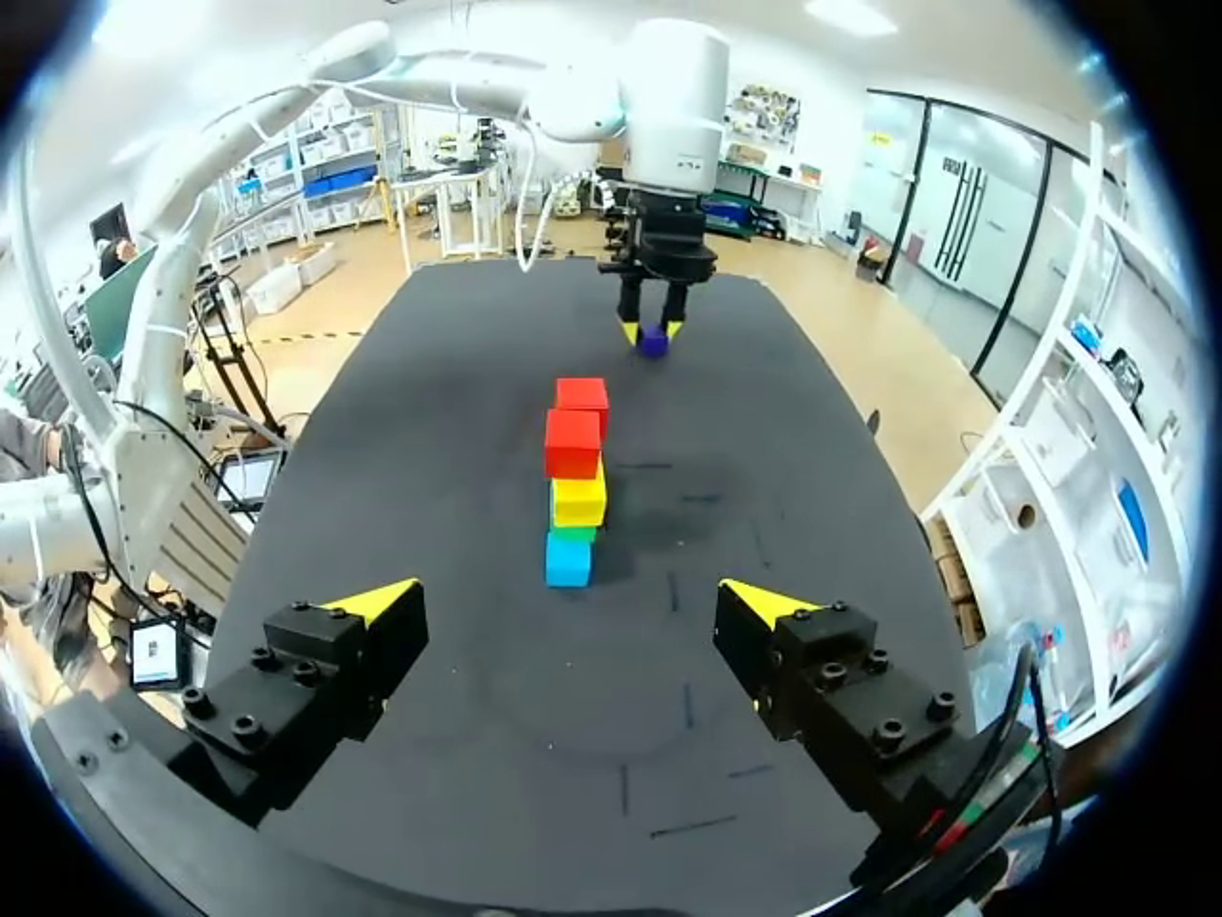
Suppose a person claims the small purple plastic cube @ x=655, y=342 is farther from the lens than the yellow cube @ x=579, y=501. Is that person right or wrong? Return JSON. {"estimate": "right"}
Suppose scene points in front of the lens get negative z values. Which object's z is the minimum of the two, the small purple plastic cube @ x=655, y=342 or the yellow cube @ x=579, y=501? Return JSON. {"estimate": "the small purple plastic cube"}
If y increases upward from the bottom of the image, is the y of the small purple plastic cube @ x=655, y=342 minus the y of the yellow cube @ x=579, y=501 negative or positive? Return JSON. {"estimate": "positive"}
